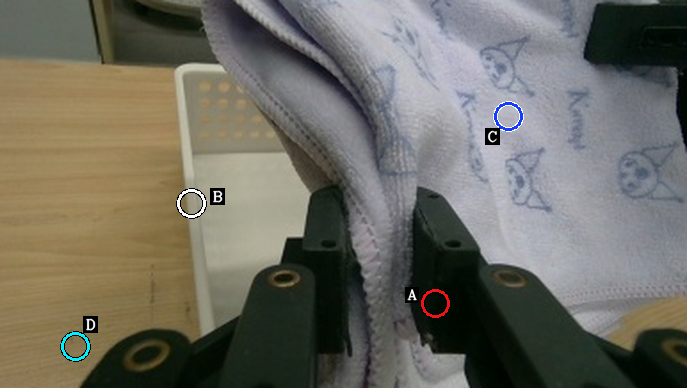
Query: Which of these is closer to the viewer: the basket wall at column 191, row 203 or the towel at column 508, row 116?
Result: The towel.
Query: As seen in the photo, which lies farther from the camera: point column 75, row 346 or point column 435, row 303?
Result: Point column 75, row 346.
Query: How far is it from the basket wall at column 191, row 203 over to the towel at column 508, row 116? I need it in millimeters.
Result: 161 millimetres.
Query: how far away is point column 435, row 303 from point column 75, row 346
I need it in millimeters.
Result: 227 millimetres.
